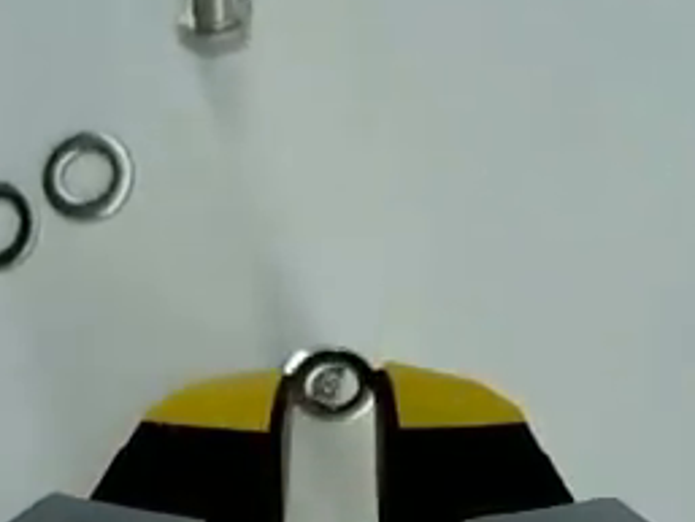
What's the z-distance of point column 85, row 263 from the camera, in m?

The camera is 0.195 m from point column 85, row 263.

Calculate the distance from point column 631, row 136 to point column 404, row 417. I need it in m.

0.215 m

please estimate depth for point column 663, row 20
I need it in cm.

I'd say 27.6 cm.

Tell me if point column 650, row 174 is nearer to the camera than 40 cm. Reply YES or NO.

YES

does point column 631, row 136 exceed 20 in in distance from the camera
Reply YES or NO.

NO

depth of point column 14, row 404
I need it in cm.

Maybe 17.8 cm.

